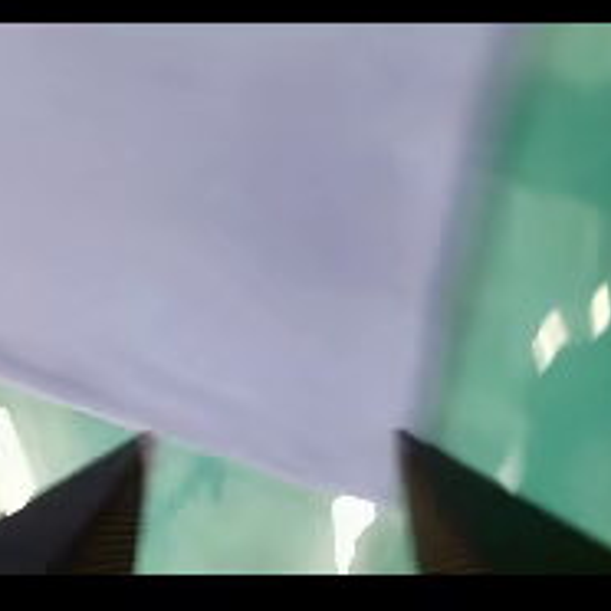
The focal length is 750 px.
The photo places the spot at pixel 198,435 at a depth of 13 in.
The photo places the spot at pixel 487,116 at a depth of 9 in.
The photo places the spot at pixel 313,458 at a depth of 12 in.
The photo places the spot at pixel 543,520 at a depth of 5 in.
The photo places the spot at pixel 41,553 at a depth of 4 in.
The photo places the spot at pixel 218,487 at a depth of 13 in.
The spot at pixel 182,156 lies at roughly 11 in from the camera.
